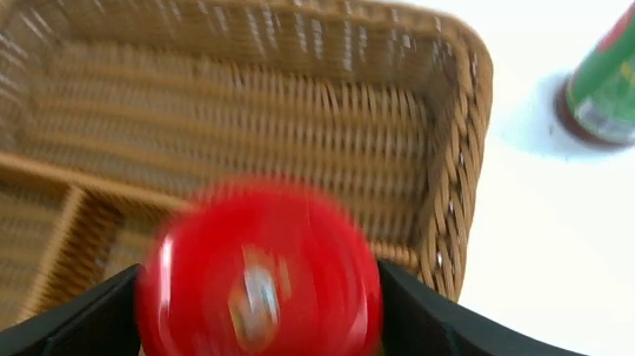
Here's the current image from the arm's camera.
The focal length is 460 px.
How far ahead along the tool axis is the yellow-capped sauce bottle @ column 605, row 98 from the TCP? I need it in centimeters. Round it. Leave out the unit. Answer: 11
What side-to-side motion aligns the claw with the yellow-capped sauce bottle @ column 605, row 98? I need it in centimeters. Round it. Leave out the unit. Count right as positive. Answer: 17
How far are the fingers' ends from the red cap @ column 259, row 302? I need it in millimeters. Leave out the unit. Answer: 32
